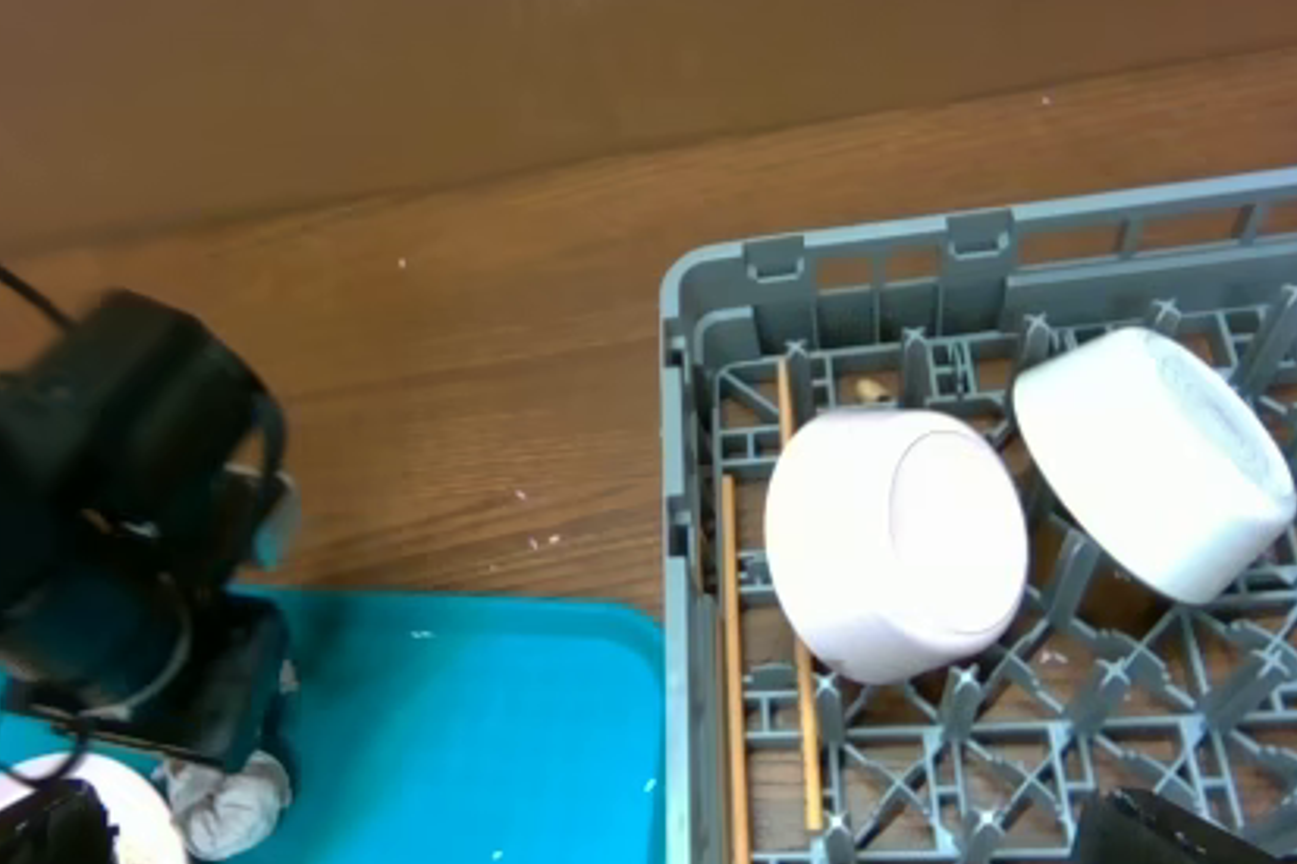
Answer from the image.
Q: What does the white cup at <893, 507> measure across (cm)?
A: 10.8
